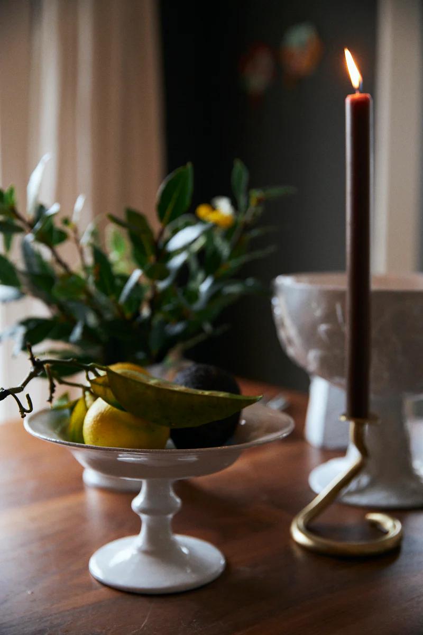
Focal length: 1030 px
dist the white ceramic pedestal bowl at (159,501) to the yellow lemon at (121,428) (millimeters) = 96
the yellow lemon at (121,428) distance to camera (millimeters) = 790
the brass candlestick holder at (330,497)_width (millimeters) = 85
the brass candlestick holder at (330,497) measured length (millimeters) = 123
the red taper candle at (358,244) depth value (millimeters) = 880
